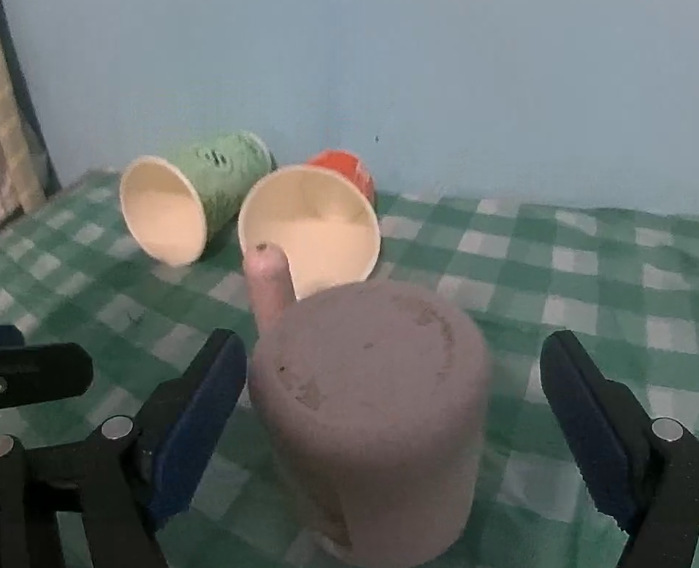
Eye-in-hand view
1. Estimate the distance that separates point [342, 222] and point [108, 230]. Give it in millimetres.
About 251mm
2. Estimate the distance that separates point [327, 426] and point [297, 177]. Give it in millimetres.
About 186mm
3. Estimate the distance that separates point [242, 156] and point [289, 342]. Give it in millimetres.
About 279mm
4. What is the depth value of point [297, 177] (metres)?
About 0.260m
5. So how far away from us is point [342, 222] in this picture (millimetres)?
About 298mm
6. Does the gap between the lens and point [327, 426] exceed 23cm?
Nope
